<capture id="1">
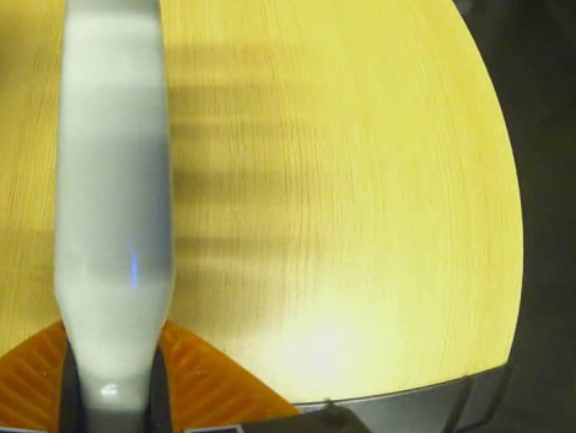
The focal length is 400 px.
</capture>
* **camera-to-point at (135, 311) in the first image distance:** 3.8in
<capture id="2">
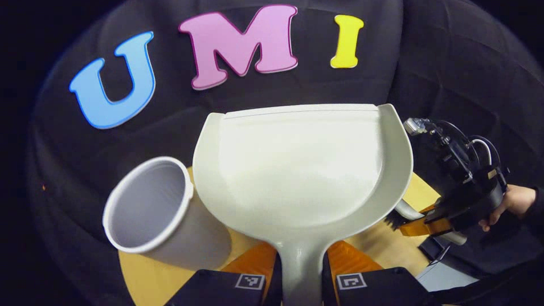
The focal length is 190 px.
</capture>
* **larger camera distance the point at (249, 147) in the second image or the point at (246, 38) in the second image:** the point at (246, 38) in the second image
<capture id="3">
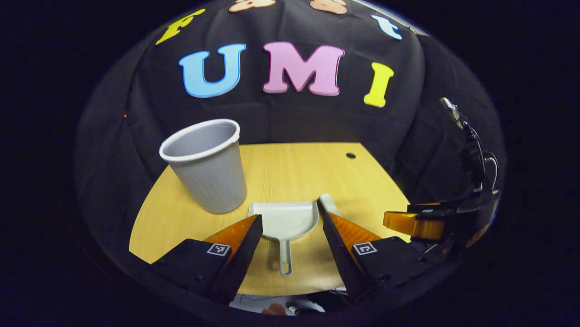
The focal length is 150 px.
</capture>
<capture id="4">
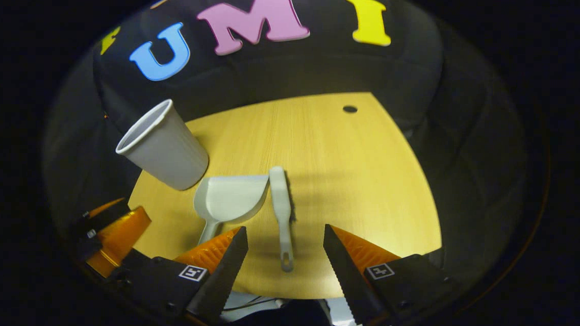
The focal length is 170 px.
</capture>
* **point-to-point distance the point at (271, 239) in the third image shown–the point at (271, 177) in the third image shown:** 8.8in
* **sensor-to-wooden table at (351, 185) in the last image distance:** 14.0in
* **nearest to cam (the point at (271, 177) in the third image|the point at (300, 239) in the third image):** the point at (300, 239) in the third image
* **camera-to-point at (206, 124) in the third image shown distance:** 11.6in
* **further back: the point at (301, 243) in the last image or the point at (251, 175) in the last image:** the point at (251, 175) in the last image
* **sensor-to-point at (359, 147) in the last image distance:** 17.0in
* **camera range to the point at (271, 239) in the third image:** 11.0in
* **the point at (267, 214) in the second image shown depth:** 5.4in
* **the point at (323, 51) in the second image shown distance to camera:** 17.8in
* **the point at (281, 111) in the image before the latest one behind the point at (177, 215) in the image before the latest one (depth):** 8.2in
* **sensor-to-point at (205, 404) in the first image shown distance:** 3.9in
